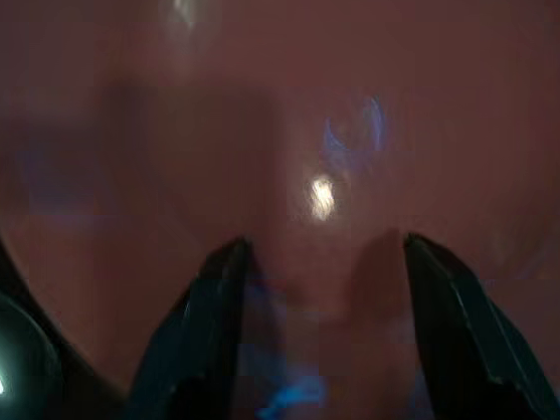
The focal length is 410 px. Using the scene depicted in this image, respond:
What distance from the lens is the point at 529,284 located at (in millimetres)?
115

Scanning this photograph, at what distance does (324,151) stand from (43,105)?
0.242 ft

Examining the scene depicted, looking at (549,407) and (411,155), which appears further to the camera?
(411,155)

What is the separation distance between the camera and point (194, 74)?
0.374 ft

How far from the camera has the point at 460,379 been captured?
0.246 feet

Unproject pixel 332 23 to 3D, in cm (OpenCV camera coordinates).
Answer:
(1.5, -5.2, 11.3)

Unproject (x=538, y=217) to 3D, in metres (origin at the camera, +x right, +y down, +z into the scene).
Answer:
(0.074, 0.002, 0.116)

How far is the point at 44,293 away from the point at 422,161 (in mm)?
104

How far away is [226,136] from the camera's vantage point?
0.115m

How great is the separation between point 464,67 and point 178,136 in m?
0.083

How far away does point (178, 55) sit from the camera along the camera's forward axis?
4.46 inches

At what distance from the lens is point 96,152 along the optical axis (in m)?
0.109

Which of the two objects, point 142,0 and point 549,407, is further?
point 142,0

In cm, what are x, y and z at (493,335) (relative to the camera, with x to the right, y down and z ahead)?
(3.8, 2.2, 7.2)

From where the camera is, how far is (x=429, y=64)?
0.374ft

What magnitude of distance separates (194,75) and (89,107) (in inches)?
1.13

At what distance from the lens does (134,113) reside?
4.46 inches

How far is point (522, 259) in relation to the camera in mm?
116

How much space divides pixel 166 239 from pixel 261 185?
3.0cm

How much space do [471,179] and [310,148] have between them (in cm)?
4.7
